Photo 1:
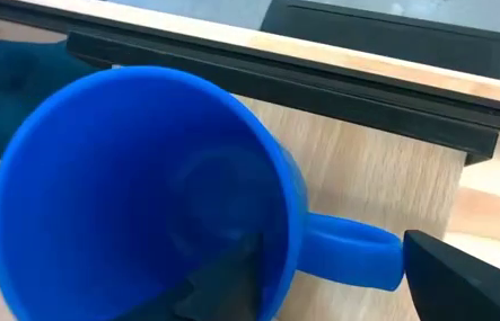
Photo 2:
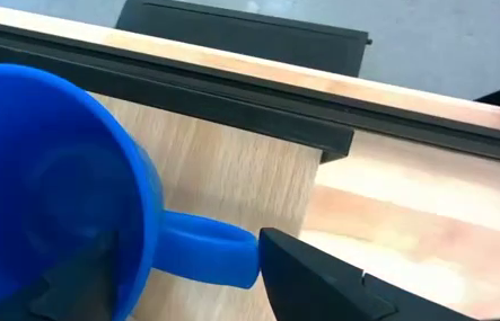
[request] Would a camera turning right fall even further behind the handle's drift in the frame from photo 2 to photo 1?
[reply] No.
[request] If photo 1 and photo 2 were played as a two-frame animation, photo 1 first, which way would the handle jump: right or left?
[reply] Left.
